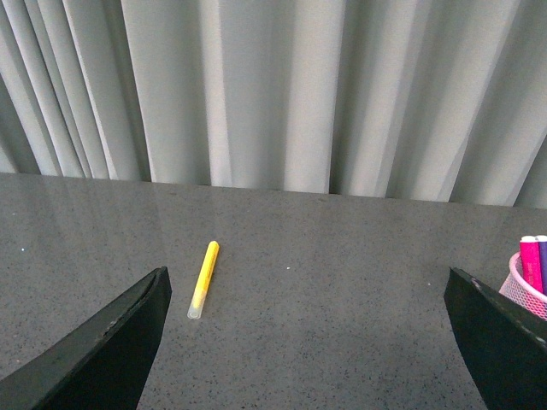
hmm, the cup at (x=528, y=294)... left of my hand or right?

Right for the cup at (x=528, y=294).

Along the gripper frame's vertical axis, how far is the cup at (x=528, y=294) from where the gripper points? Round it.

It's 17 cm down.

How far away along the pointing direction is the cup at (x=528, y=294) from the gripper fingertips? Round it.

Estimated 17 cm.

